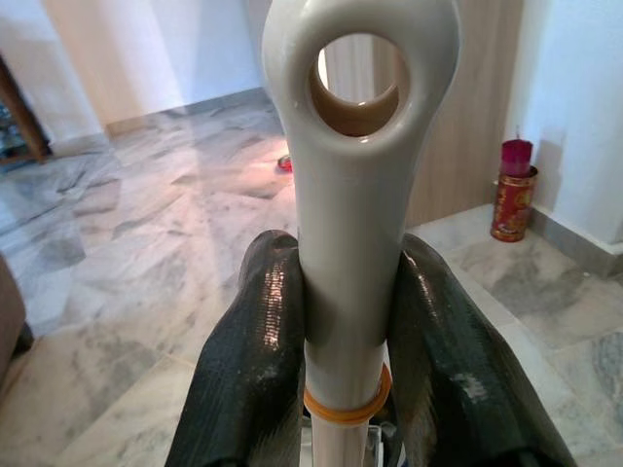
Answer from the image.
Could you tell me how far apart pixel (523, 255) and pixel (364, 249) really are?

Around 1.168 m.

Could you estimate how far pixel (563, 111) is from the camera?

Depth: 0.964 m.

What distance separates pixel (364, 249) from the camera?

I'd say 0.071 m.

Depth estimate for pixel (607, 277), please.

The depth is 0.980 m.

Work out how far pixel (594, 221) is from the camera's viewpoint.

0.965 m, roughly.

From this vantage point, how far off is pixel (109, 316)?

Pixel (109, 316) sits about 1.125 m away.

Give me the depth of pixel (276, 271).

I'd estimate 0.073 m.

